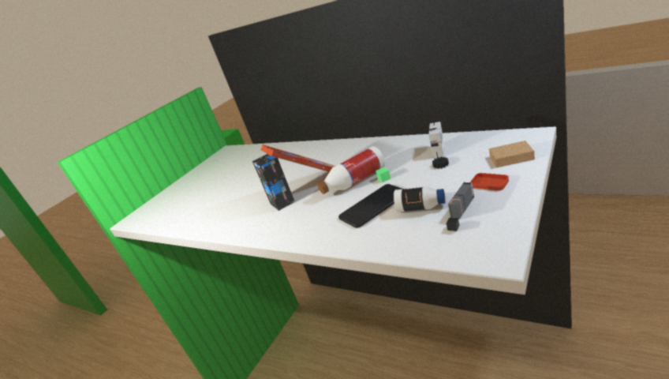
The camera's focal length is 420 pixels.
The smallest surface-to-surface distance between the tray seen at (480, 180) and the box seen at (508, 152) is 3.9 cm.
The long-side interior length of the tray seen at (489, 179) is 6.6 cm.
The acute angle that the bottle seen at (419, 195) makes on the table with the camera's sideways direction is 15°.
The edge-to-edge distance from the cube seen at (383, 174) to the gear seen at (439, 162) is 10.3 cm.
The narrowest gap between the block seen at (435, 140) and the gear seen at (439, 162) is 2.0 cm.
